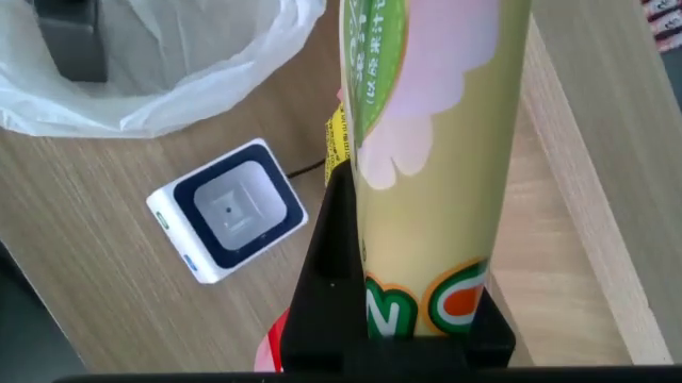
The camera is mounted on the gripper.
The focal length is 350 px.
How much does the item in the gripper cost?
Can't tell from the photo, no price is visible on it.
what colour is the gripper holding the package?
The gripper is black.
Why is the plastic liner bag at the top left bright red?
It isn't red, the liner bag at the top left is white.
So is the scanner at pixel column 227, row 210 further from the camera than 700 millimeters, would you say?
no
